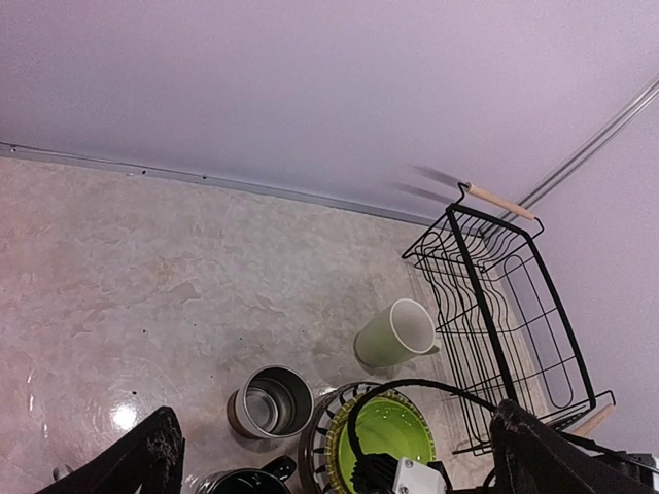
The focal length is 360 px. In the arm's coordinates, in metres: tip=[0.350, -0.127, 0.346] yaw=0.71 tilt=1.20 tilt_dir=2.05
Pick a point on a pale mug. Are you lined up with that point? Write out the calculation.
Pale mug: at (381, 339)
Going straight down, the gripper lands at: (175, 467)
Error right in the image ~ 0.231 m
Error up in the image ~ 0.186 m
Image right, in the arm's axes = (cos(yaw), sin(yaw)) = (cos(0.71), sin(0.71)) = (0.758, 0.652)
Image up, in the arm's axes = (-sin(yaw), cos(yaw)) = (-0.652, 0.758)
Move = error right * image right + error up * image up = 0.231 * (0.758, 0.652) + 0.186 * (-0.652, 0.758) = (0.054, 0.292) m
Goal = tip + move = (0.350, -0.127) + (0.054, 0.292) = (0.404, 0.165) m
Length of the move = sqrt(0.054**2 + 0.292**2) = 0.297 m
Lined up (within 0.02 m)? 0.297 >= 0.02, so no
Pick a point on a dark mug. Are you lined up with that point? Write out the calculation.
Dark mug: at (250, 481)
Going straight down, the gripper lands at: (175, 467)
Error right in the image ~ 0.060 m
Error up in the image ~ -0.007 m
Image right, in the arm's axes = (cos(yaw), sin(yaw)) = (cos(0.71), sin(0.71)) = (0.758, 0.652)
Image up, in the arm's axes = (-sin(yaw), cos(yaw)) = (-0.652, 0.758)
Move = error right * image right + error up * image up = 0.060 * (0.758, 0.652) + (-0.007) * (-0.652, 0.758) = (0.050, 0.034) m
Goal = tip + move = (0.350, -0.127) + (0.050, 0.034) = (0.400, -0.093) m
Length of the move = sqrt(0.050**2 + 0.034**2) = 0.060 m
Lined up (within 0.02 m)? 0.060 >= 0.02, so no
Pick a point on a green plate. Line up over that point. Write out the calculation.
Green plate: at (392, 427)
Going straight down, the gripper lands at: (175, 467)
Error right in the image ~ 0.266 m
Error up in the image ~ 0.072 m
Image right, in the arm's axes = (cos(yaw), sin(yaw)) = (cos(0.71), sin(0.71)) = (0.758, 0.652)
Image up, in the arm's axes = (-sin(yaw), cos(yaw)) = (-0.652, 0.758)
Move = error right * image right + error up * image up = 0.266 * (0.758, 0.652) + 0.072 * (-0.652, 0.758) = (0.155, 0.228) m
Goal = tip + move = (0.350, -0.127) + (0.155, 0.228) = (0.505, 0.101) m
Length of the move = sqrt(0.155**2 + 0.228**2) = 0.276 m
Lined up to begin with (within 0.02 m)? 0.276 >= 0.02, so no
